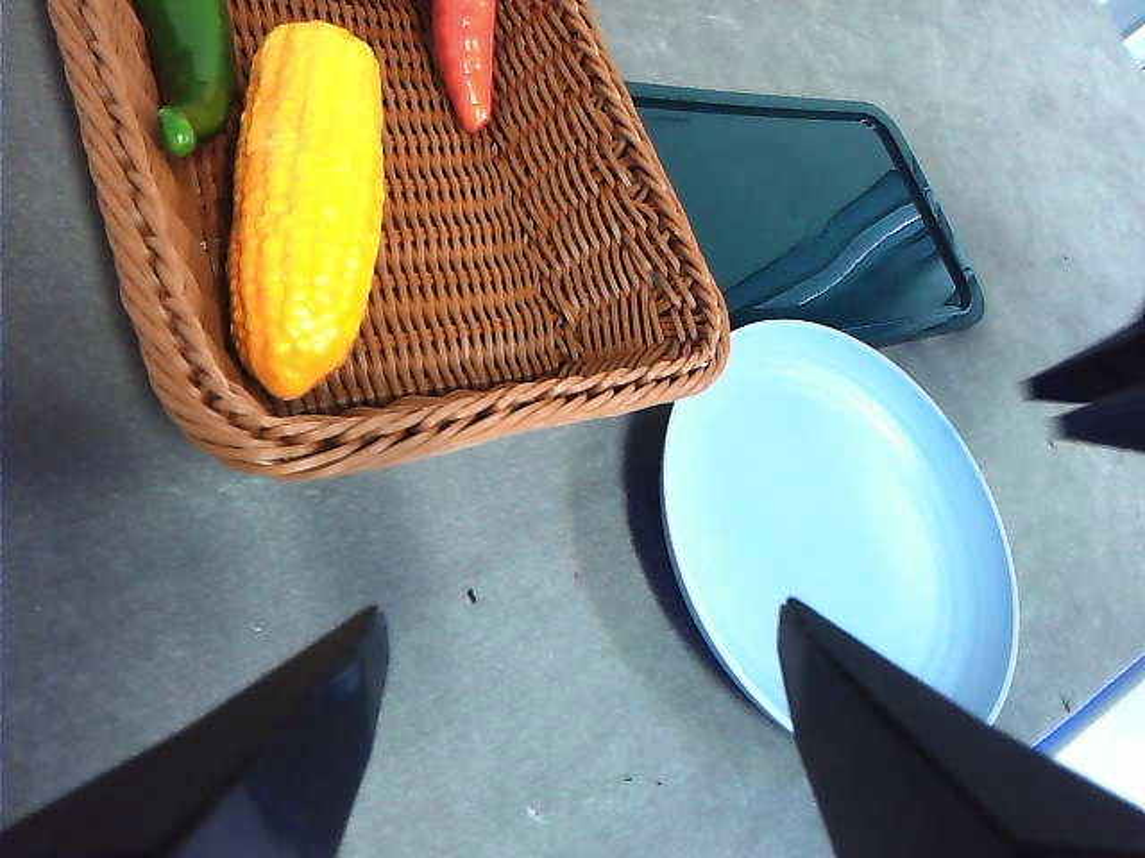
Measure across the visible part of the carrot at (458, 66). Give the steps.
True size ≈ 2.3 cm
Edge pixels: (439, 66), (492, 66)
Apparent size = 492 − 439 = 53 px
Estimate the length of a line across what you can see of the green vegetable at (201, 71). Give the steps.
True size ≈ 2.6 cm
Edge pixels: (156, 79), (234, 66)
Apparent size = √((234 − 156)² + (79 − 66)²) = 79 px
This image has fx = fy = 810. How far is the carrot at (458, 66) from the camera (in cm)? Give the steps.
Distance = focal length × true size / apparent size = 810 × 2.3 / 53 = 35.2 cm
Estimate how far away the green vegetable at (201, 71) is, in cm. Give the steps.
Distance = focal length × true size / apparent size = 810 × 2.6 / 79 = 26.7 cm
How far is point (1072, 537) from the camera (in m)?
0.478
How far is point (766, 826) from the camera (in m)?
0.313
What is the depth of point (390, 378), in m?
0.304
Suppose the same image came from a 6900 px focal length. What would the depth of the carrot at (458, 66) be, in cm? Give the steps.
Distance = focal length × true size / apparent size = 6900 × 2.3 / 53 = 299.4 cm
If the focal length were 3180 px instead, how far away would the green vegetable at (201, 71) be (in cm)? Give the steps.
Distance = focal length × true size / apparent size = 3180 × 2.6 / 79 = 104.7 cm
